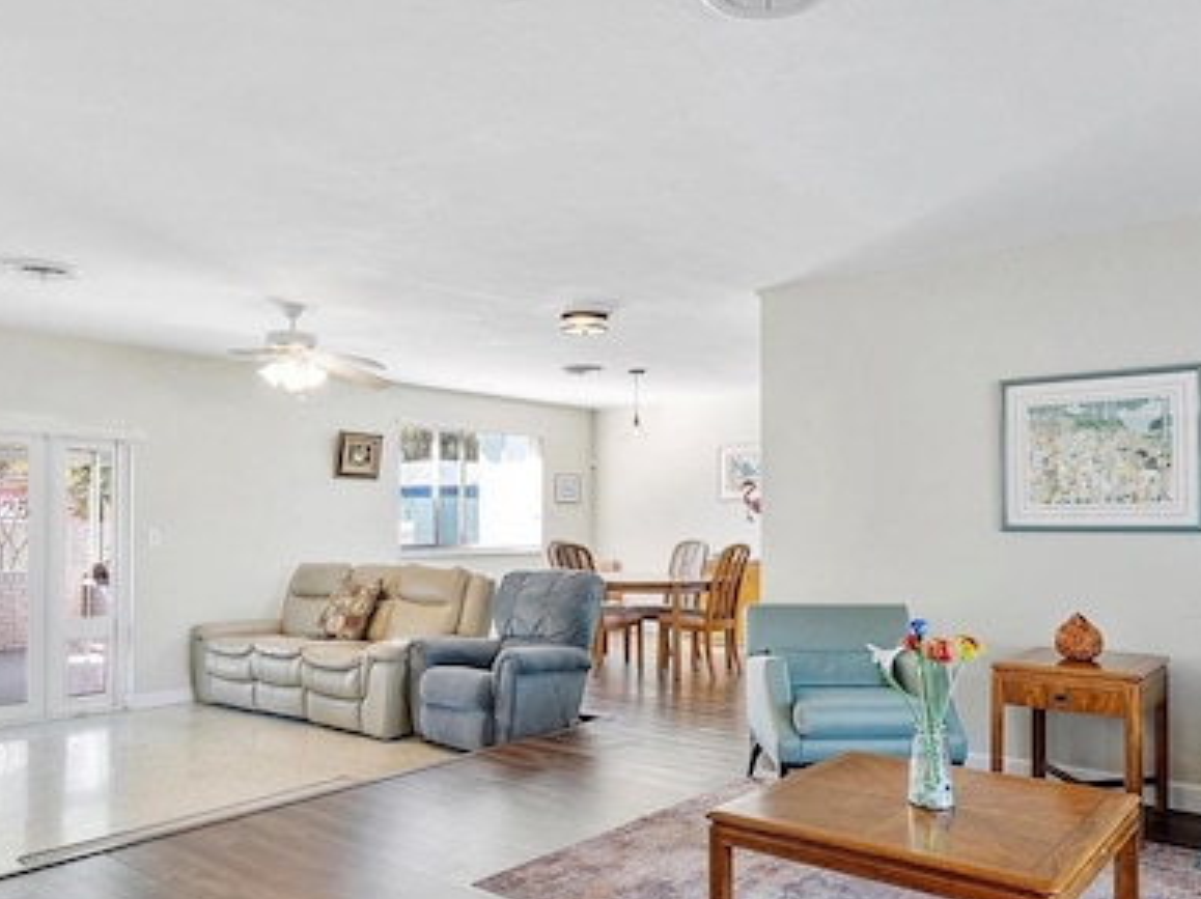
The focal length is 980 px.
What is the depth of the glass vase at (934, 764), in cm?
272.5
